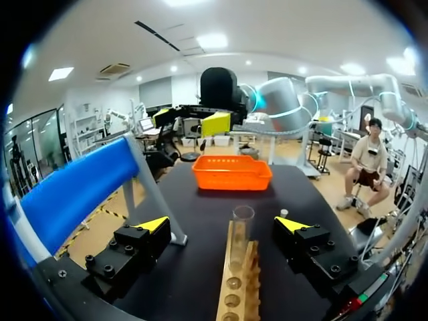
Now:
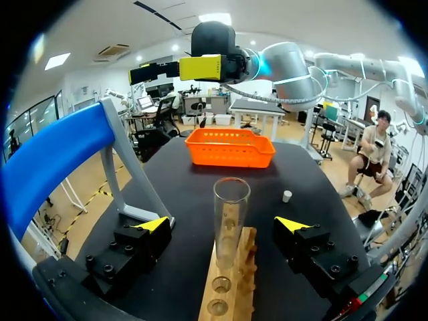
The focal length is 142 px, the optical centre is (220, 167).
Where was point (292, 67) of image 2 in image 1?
[285, 103]
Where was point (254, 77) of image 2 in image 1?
[252, 111]
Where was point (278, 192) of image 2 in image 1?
[276, 211]
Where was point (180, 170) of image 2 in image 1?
[188, 194]
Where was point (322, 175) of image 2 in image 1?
[316, 193]
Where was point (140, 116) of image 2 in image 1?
[142, 138]
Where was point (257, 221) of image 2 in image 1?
[258, 236]
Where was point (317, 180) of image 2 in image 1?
[311, 197]
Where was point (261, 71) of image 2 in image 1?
[258, 106]
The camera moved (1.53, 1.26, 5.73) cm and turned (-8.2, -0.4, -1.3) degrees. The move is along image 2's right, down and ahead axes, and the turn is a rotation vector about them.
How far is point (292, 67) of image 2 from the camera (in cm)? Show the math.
In image 1: (285, 103)
Lens distortion: too large to triangulate
Depth ≈ 22.6 cm
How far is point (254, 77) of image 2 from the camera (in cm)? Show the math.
In image 1: (252, 111)
Lens distortion: too large to triangulate
Depth ≈ 29.6 cm
